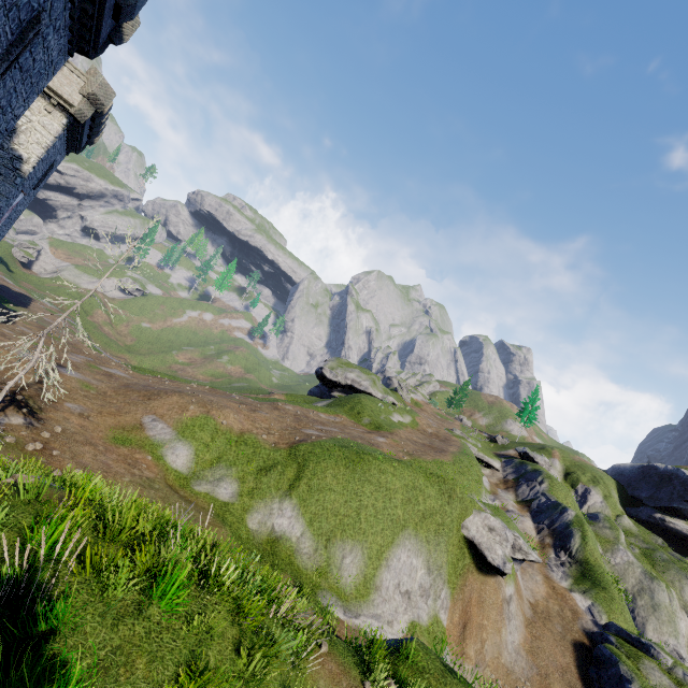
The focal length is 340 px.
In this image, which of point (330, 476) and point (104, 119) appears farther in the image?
point (104, 119)

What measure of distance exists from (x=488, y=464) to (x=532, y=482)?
542 cm

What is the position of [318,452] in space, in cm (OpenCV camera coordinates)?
(-157, 672, 2141)

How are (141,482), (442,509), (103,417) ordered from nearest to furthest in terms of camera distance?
(141,482), (103,417), (442,509)

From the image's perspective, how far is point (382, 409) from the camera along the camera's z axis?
40406 millimetres

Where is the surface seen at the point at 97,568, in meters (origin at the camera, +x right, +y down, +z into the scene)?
(-4.16, 3.78, 5.80)

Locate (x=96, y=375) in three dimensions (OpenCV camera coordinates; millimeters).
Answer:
(-15982, 2045, 22188)

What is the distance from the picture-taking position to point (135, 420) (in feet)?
61.5

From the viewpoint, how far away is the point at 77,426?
51.9 ft

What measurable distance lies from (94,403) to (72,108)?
19.4m

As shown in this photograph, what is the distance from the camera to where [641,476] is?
49000mm

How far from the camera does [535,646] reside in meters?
19.2

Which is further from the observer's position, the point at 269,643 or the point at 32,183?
the point at 32,183

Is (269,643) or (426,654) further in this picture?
(426,654)

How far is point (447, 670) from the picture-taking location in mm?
10164

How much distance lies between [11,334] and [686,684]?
4209 cm

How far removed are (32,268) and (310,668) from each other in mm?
103089

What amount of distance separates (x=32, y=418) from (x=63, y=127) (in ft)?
66.5

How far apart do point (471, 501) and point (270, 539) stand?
12848 mm

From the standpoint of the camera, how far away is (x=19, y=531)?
598 cm

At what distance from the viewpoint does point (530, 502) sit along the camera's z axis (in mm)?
35625

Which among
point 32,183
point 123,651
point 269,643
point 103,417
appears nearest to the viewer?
point 123,651

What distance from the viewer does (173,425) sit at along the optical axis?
19.5 meters
